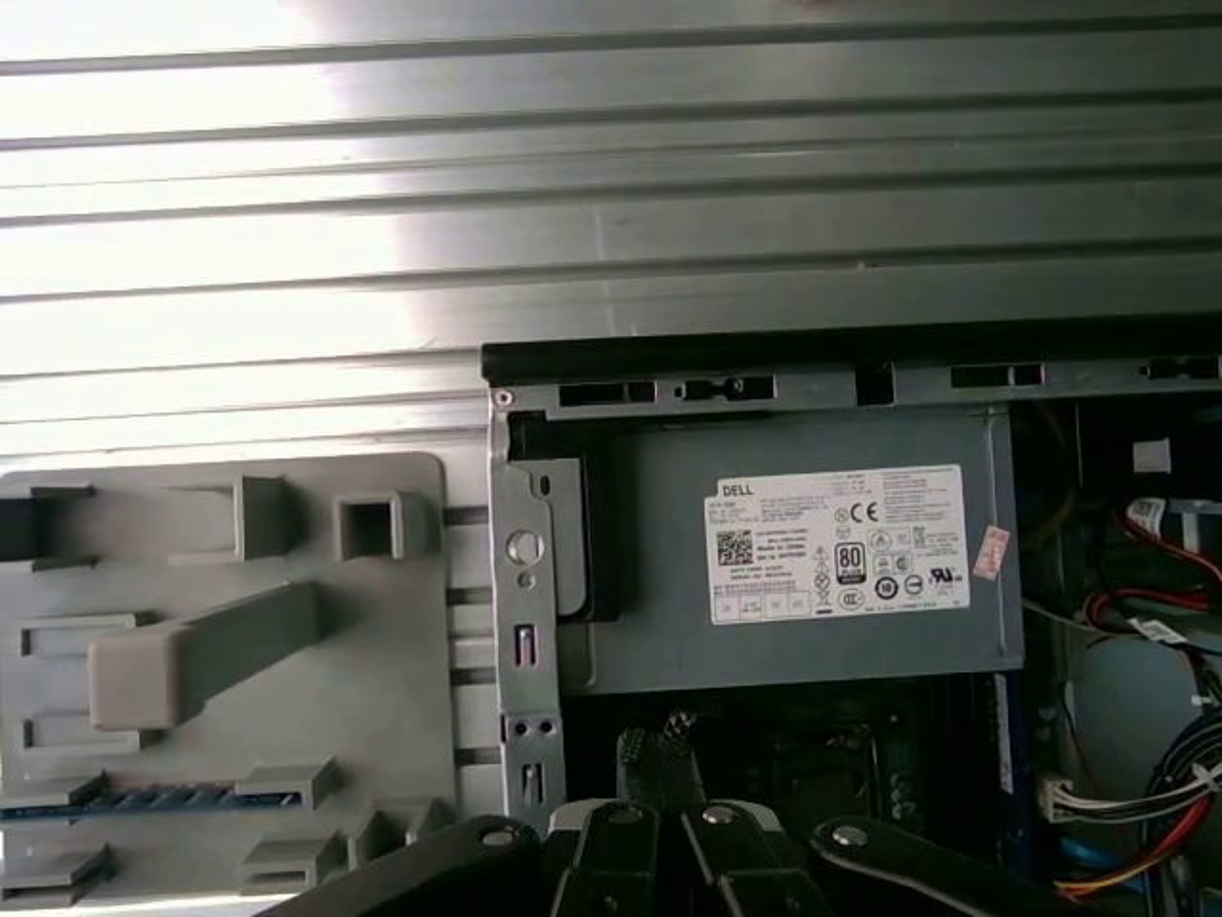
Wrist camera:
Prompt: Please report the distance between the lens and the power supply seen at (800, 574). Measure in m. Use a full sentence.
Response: The z-distance from the camera to the power supply seen at (800, 574) is 0.222 meters.

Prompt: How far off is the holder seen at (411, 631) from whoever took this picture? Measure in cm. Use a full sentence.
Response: Along the camera's viewing axis, the holder seen at (411, 631) is 37.0 centimeters out.

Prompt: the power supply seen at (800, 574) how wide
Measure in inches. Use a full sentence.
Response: The physical width of the power supply seen at (800, 574) comes out to 3.1 inches.

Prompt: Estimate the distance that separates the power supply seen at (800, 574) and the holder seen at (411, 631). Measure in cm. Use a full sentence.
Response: The distance separating the power supply seen at (800, 574) and the holder seen at (411, 631) is roughly 21.8 centimeters.

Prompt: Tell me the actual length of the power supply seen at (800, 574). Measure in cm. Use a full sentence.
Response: The span of the power supply seen at (800, 574) along its longest direction is 12.7 centimeters.

